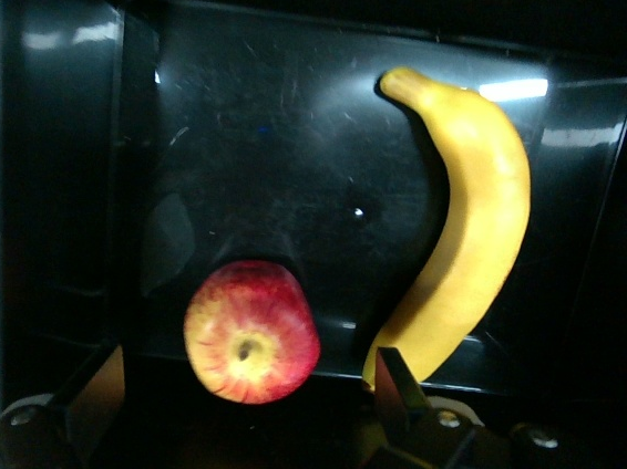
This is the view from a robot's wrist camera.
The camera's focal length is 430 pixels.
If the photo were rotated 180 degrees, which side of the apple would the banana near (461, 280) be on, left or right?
Left

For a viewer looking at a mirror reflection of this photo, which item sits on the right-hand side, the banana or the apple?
The apple

